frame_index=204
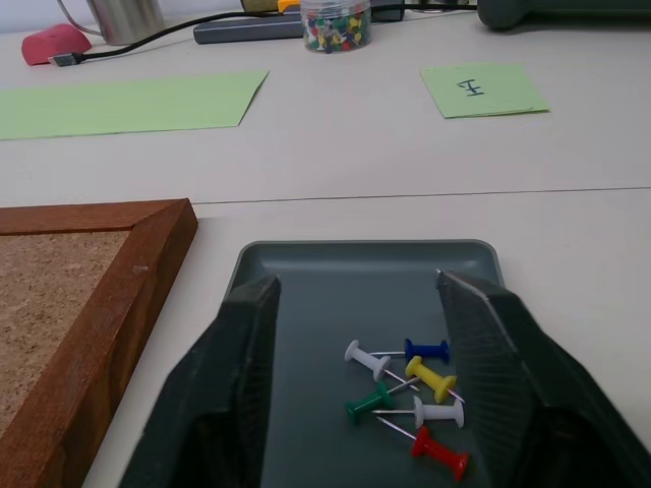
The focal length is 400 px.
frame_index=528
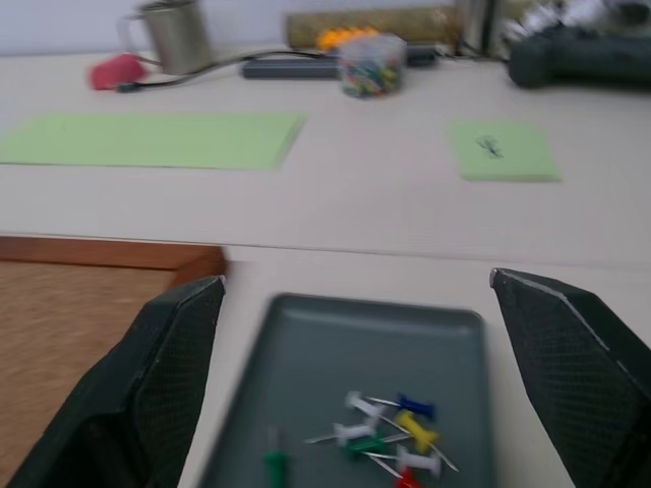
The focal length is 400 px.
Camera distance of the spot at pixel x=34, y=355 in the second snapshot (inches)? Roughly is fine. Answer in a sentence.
The distance between the lens and the spot at pixel x=34, y=355 in the second snapshot is 7 inches.

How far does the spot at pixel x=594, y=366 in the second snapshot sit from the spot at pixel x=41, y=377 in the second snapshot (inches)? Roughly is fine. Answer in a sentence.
The real-world distance between the spot at pixel x=41, y=377 in the second snapshot and the spot at pixel x=594, y=366 in the second snapshot is approximately 8 inches.

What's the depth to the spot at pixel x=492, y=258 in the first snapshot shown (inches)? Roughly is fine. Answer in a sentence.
The range from the camera to the spot at pixel x=492, y=258 in the first snapshot shown is 6 inches.

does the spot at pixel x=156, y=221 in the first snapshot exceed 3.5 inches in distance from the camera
yes

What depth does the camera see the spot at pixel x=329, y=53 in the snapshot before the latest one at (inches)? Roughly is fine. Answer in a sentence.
The range from the camera to the spot at pixel x=329, y=53 in the snapshot before the latest one is 14 inches.

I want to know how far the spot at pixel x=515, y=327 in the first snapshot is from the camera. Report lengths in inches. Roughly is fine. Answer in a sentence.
The spot at pixel x=515, y=327 in the first snapshot appears at a camera distance of 3 inches.

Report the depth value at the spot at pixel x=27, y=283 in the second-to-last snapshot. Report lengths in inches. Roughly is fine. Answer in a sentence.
The depth of the spot at pixel x=27, y=283 in the second-to-last snapshot is 6 inches.

